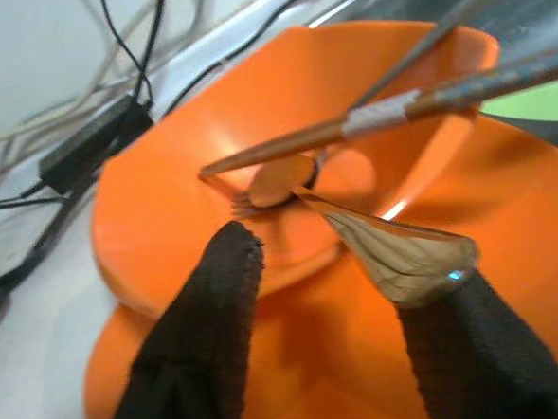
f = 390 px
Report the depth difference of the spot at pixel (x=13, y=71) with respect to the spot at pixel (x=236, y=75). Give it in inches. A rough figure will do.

7 in

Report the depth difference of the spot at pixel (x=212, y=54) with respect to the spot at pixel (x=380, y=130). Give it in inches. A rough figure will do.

13 in

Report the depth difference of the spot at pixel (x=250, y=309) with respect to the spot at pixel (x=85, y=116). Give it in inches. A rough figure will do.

-15 in

